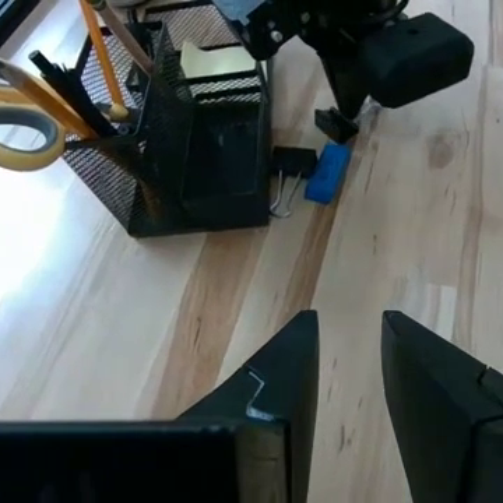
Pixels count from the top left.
**To get to the tiny blue block near (x=323, y=183) in this view, which way must the organizer near (x=175, y=175) slide, left or right?
[A] left
[B] right**
B

**Would the yellow-handled scissors near (x=20, y=102) be too far away for the gripper fingertips to reach if they can move at most 40 cm in a straight line?
[A] Yes
[B] No**
B

**Should the yellow-handled scissors near (x=20, y=102) go down or up in the frame in order to reach the tiny blue block near (x=323, y=183)?
[A] down
[B] up**
A

**Would advancing the gripper 10 cm along its pointing direction carry the fingertips beyond the point level with the organizer near (x=175, y=175)?
[A] No
[B] Yes**
A

